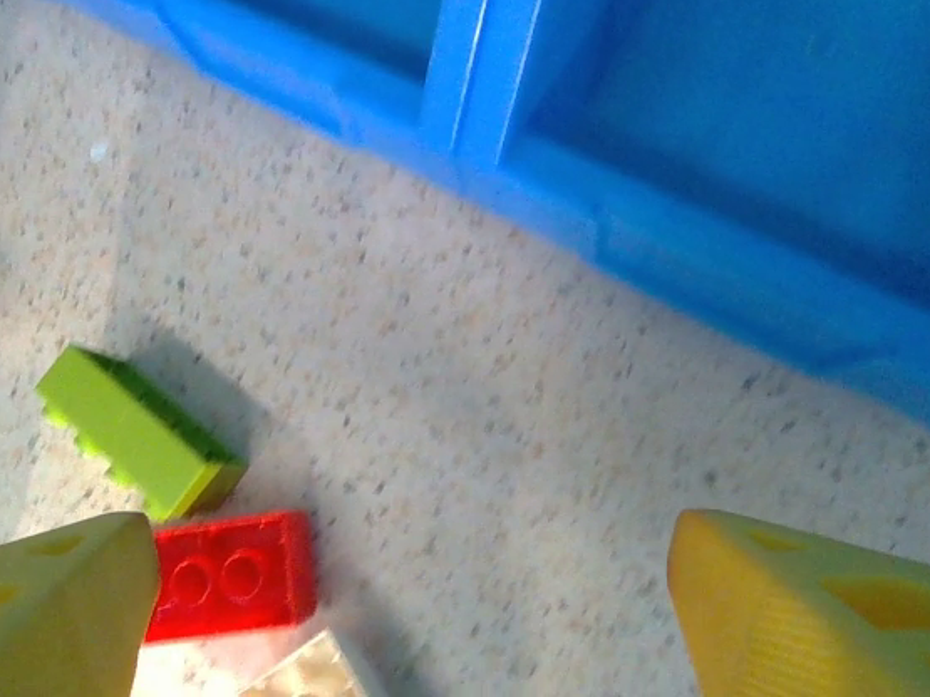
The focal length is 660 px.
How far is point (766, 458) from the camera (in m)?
0.193
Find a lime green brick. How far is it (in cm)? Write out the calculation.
Position in the image: (158, 449)
Endpoints: (53, 365), (216, 505)
Span in the image = √((216 - 53)² + (505 - 365)²) = 215 px
True span ≈ 6.8 cm
Distance = focal length · true span / span in the image = 660 · 6.8 / 215 = 20.9 cm
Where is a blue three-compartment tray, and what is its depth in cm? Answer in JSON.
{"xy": [679, 81], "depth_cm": 22.6}
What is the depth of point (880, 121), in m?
0.211
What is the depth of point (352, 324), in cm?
22.7
